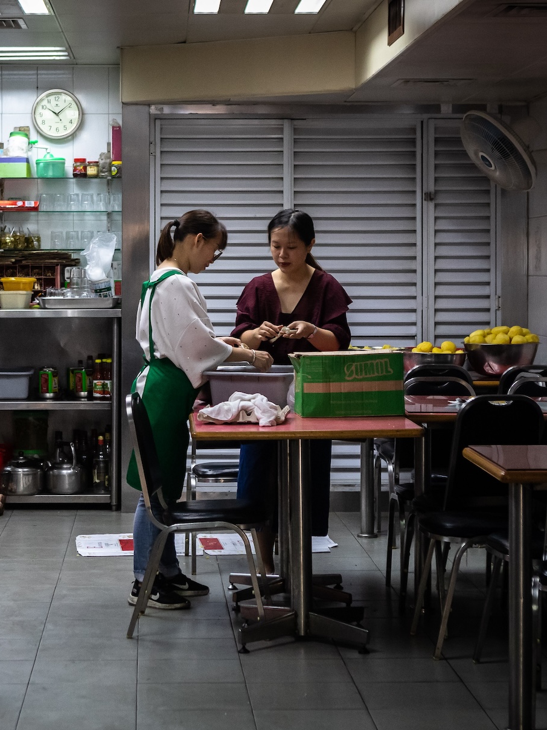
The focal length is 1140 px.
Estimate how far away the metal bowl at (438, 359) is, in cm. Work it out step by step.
Edges: (403, 362), (466, 356)
Actual span ≈ 35.8 cm
Span in pixels = √((466 − 403)² + (362 − 356)²) = 63 px
Distance = focal length × actual span ÷ span in pixels = 1140 × 35.8 ÷ 63 = 647.8 cm
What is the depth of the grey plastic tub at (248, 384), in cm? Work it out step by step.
Edges: (203, 375), (293, 378)
Actual span ≈ 36.8 cm
Span in pixels = √((293 − 203)² + (378 − 375)²) = 90 px
Distance = focal length × actual span ÷ span in pixels = 1140 × 36.8 ÷ 90 = 466.1 cm
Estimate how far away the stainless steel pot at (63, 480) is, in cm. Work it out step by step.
Edges: (45, 477), (85, 477)
Actual span ≈ 25.7 cm
Span in pixels = 85 − 45 = 40 px
Distance = focal length × actual span ÷ span in pixels = 1140 × 25.7 ÷ 40 = 732.5 cm
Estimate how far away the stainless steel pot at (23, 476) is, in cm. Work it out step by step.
Edges: (0, 476), (42, 476)
Actual span ≈ 27.4 cm
Span in pixels = 42 − 0 = 42 px
Distance = focal length × actual span ÷ span in pixels = 1140 × 27.4 ÷ 42 = 743.7 cm
